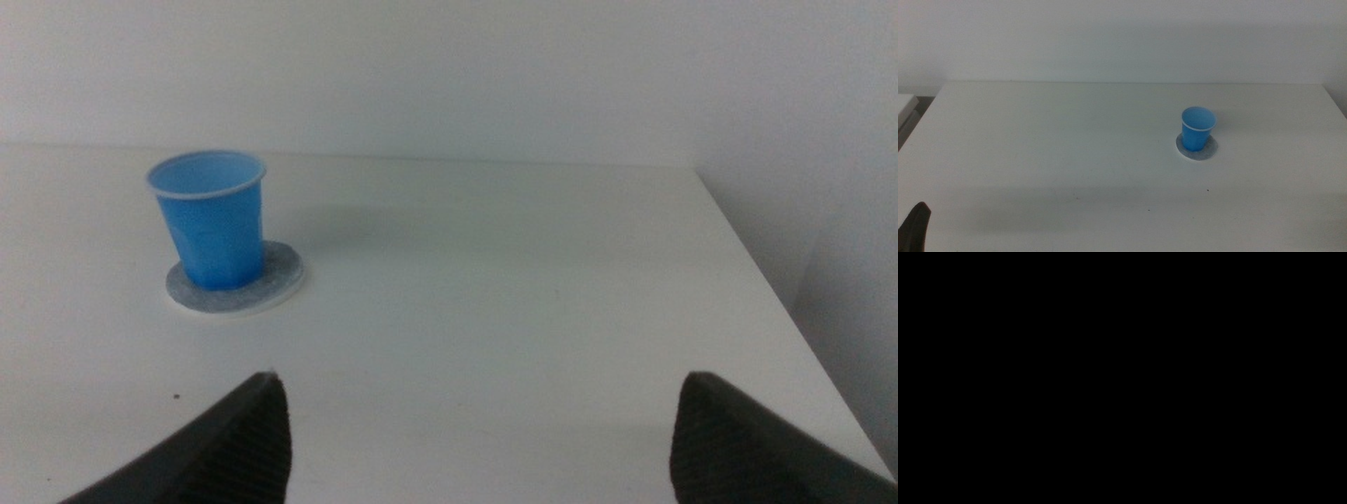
the cup at (210, 220) sideways distance from gripper: 15 cm to the left.
tool tip to the cup at (210, 220) along axis: 26 cm.
